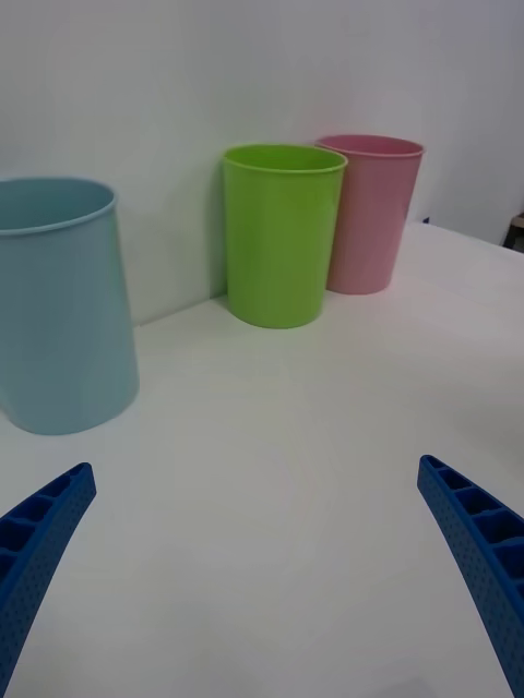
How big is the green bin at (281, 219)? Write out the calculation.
Real size ≈ 25.8 cm
Edges: (280, 327), (285, 145)
Apparent size = sqrt((285 - 280)^2 + (327 - 145)^2) = 182 px
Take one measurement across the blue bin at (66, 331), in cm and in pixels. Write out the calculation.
Real size ≈ 26.4 cm
Edges: (69, 178), (69, 432)
Apparent size = 432 - 178 = 254 px
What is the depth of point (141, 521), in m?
0.37
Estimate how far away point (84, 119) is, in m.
0.45
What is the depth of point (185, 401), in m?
0.50
